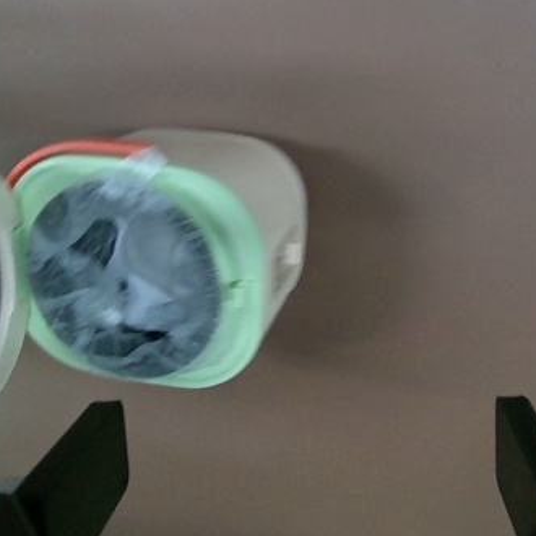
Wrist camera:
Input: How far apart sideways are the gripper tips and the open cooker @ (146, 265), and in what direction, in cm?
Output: 12.4 cm left
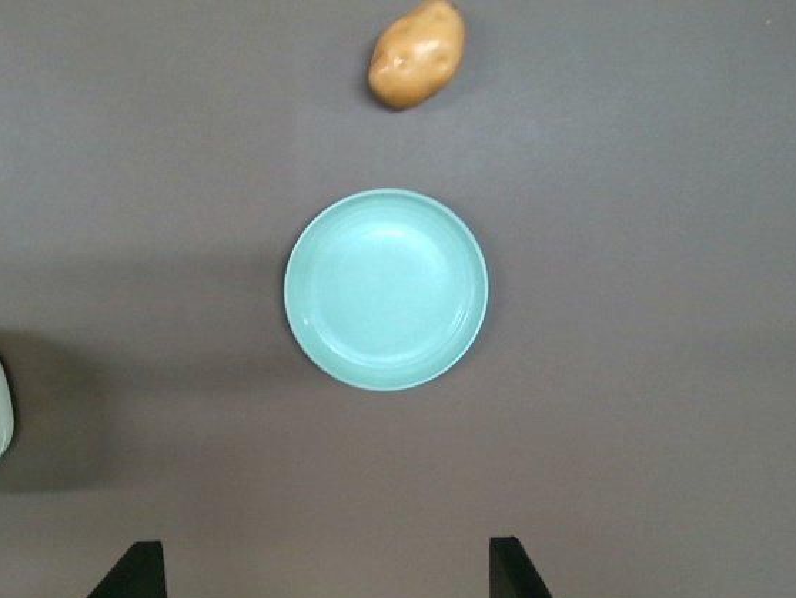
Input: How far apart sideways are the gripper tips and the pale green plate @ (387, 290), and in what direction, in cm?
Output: 2.8 cm right
